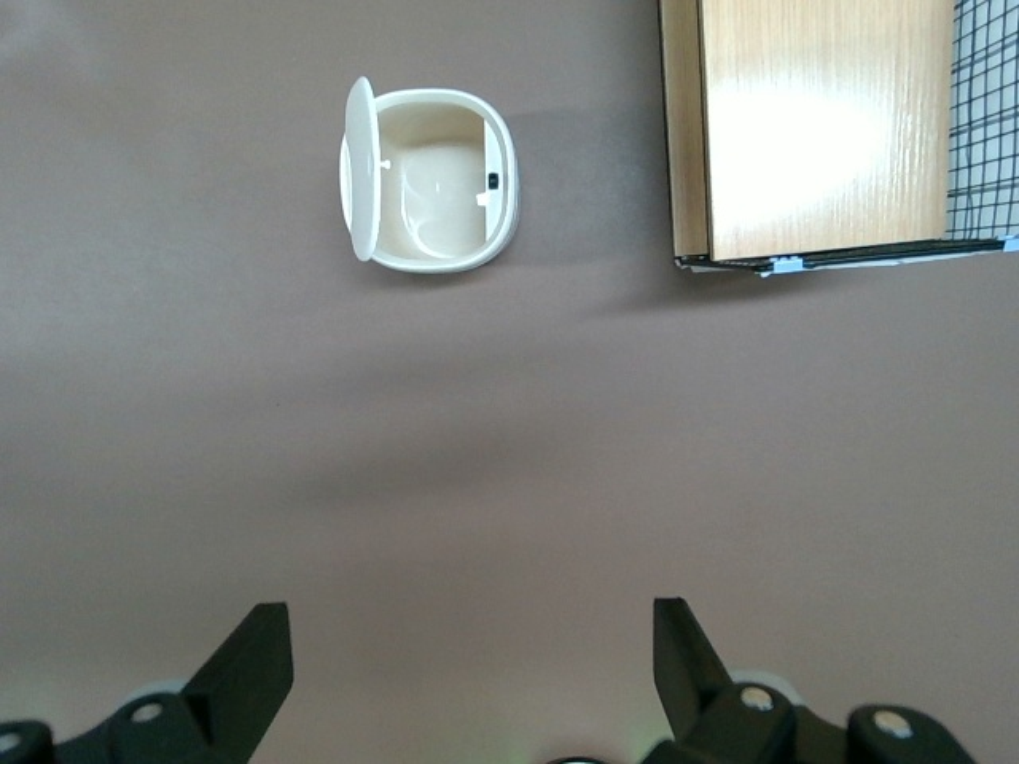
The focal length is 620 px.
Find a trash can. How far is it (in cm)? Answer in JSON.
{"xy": [430, 180], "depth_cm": 57.4}
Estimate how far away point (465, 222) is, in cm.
58.1
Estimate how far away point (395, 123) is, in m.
0.489
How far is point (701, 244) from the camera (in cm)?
55.8
